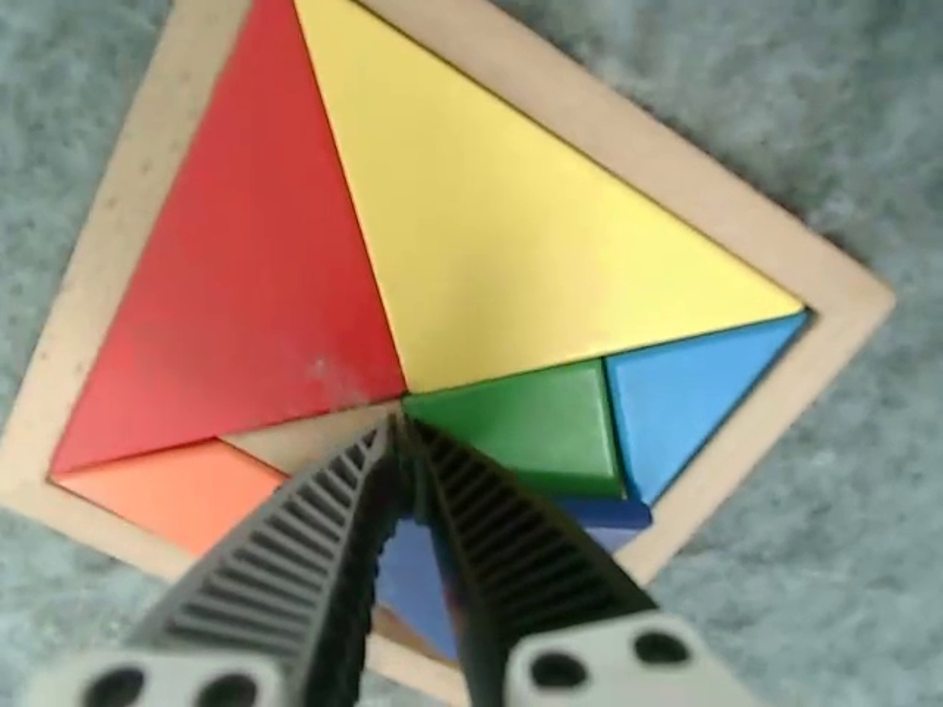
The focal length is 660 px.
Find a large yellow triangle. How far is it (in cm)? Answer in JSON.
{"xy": [519, 258], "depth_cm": 10.8}
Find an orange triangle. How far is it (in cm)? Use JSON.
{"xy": [187, 494], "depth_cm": 12.6}
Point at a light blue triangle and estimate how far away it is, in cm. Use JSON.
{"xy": [672, 391], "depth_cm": 11.7}
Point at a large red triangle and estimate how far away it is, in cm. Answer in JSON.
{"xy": [251, 323], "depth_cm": 11.2}
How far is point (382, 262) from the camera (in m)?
0.108
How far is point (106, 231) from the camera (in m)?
0.107
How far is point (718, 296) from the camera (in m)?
0.111
